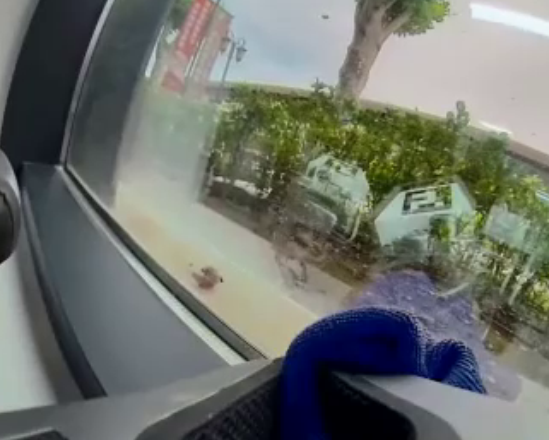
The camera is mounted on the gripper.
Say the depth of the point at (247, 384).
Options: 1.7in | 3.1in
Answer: 3.1in
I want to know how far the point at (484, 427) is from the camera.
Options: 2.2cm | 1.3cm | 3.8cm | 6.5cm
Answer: 3.8cm
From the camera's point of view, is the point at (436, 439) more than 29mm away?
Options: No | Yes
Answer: Yes
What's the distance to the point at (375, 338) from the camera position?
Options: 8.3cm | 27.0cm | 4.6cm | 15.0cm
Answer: 8.3cm
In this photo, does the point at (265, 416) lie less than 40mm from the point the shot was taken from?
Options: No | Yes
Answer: No
